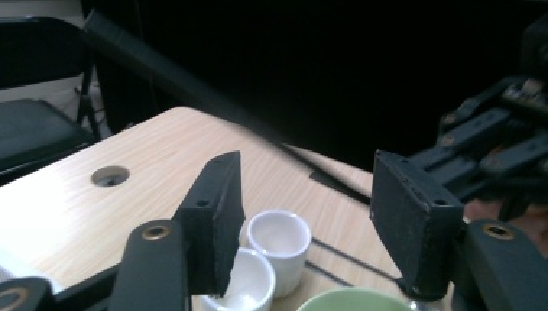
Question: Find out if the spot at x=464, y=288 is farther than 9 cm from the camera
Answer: No.

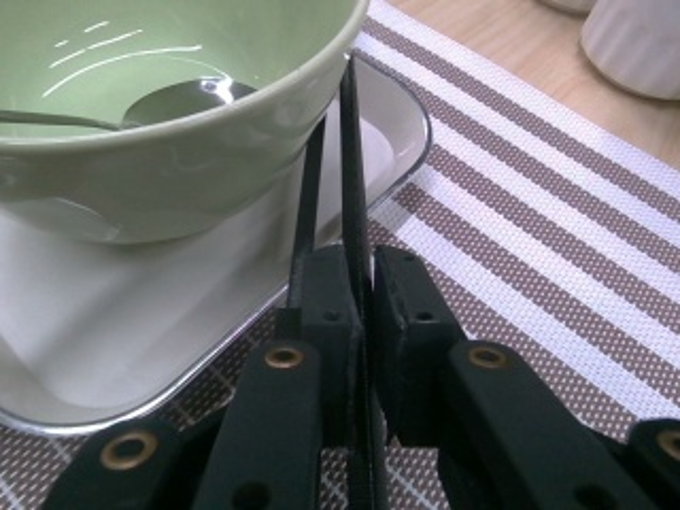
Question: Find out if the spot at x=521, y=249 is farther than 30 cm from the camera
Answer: No.

